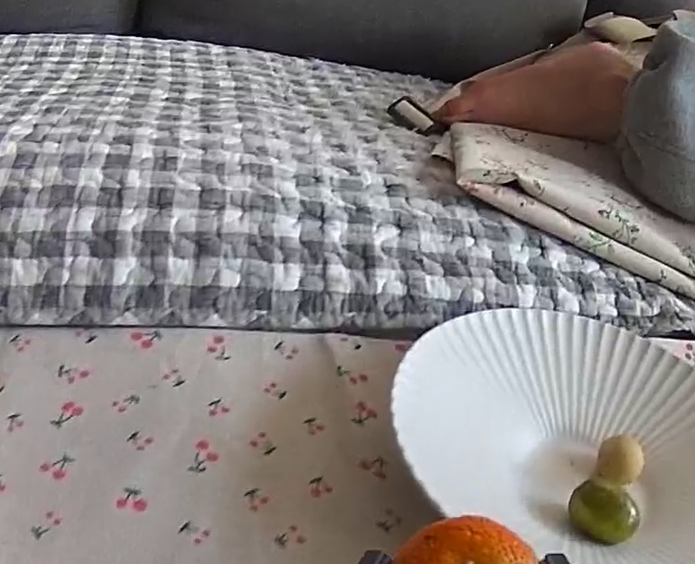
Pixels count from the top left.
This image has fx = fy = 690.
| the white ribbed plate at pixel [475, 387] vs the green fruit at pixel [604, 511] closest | The green fruit |
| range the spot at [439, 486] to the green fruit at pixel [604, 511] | 84 mm |
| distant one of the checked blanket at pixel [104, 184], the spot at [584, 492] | The checked blanket at pixel [104, 184] |
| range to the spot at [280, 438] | 334 mm |
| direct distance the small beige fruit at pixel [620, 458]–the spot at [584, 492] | 43 mm |
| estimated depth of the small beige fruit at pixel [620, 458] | 325 mm |
